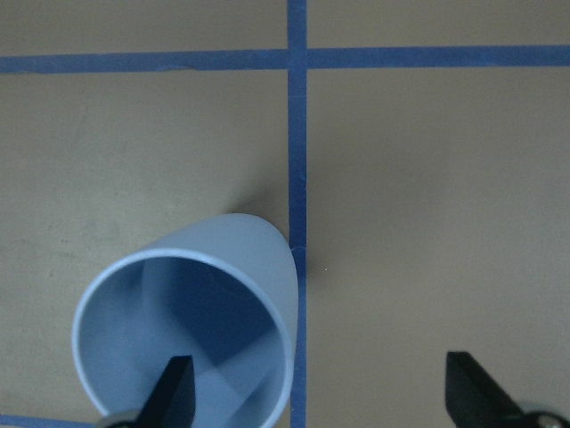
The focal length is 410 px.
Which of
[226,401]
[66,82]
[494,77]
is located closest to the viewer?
[226,401]

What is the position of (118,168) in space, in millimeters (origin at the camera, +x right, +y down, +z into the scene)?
(-97, -26, 239)

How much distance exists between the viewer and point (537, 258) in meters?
0.222

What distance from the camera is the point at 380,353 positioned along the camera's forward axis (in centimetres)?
24.6

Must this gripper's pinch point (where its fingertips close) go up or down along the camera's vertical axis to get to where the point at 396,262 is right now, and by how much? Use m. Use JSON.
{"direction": "up", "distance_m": 0.031}

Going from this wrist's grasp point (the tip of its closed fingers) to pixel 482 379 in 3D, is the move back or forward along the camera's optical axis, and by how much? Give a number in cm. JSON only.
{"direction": "back", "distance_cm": 3.7}

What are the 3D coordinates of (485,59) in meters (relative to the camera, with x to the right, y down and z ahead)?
(0.098, -0.076, 0.203)

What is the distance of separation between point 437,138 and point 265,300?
136mm

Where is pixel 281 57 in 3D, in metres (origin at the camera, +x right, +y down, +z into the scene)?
(-0.003, -0.081, 0.215)

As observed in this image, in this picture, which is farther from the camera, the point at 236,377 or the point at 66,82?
the point at 66,82

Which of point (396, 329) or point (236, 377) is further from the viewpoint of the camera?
point (396, 329)

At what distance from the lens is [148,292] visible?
188 mm

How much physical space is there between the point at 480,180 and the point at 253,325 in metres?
0.142

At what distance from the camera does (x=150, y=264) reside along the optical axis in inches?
7.46

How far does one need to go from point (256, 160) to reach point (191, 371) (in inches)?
4.76

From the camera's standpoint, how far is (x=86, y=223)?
25.0 cm

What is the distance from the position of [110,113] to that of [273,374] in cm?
16.6

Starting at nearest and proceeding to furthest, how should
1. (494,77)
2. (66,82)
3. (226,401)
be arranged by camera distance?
(226,401) → (494,77) → (66,82)

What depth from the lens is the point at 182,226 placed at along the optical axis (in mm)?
242

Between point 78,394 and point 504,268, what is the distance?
0.923ft

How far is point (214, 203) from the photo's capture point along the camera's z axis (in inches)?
9.31

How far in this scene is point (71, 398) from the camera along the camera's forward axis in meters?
0.281

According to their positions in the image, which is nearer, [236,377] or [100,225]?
[236,377]

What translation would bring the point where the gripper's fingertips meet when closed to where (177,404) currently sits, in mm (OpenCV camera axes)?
(-44, -1, -36)

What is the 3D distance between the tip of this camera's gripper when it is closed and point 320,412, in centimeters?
12.0

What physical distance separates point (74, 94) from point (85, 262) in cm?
10.0

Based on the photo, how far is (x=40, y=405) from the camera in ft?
0.939
